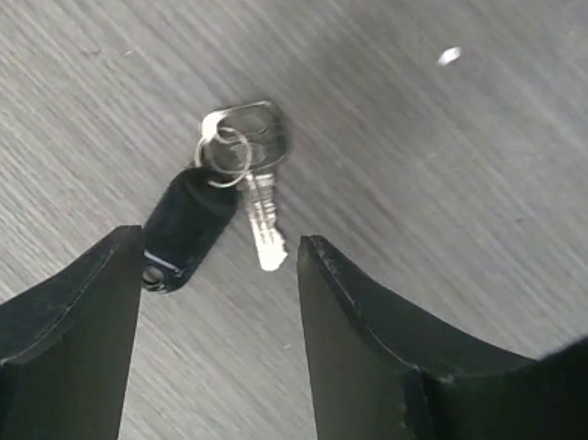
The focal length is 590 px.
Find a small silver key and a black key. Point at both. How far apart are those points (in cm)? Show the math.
Small silver key: at (244, 138), depth ≈ 17.4 cm
Black key: at (193, 210), depth ≈ 17.6 cm
Gap across the image ≈ 2.6 cm
Depth gap = 17.6 - 17.4 = 0.2 cm
Distance = sqrt(gap across the image^2 + depth gap^2) = sqrt(2.6^2 + 0.2^2) = 2.6 cm
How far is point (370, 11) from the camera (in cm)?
15.9
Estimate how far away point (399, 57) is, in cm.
16.1
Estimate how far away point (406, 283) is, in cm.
17.8
